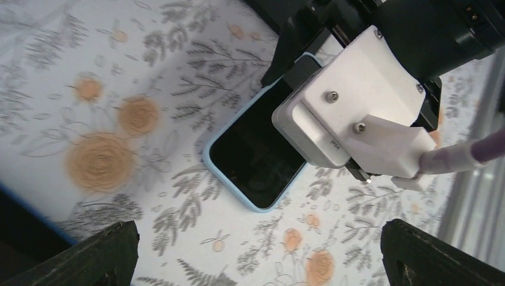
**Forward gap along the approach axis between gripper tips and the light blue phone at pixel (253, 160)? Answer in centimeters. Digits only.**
12

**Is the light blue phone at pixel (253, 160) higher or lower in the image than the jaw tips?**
Higher.

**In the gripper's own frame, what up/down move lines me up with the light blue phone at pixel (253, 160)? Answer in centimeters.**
down: 3

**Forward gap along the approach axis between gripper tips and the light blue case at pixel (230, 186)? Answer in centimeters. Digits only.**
10

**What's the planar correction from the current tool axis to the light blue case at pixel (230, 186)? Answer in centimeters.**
left: 2, down: 5

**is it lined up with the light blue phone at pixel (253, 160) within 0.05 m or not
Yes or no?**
Yes.

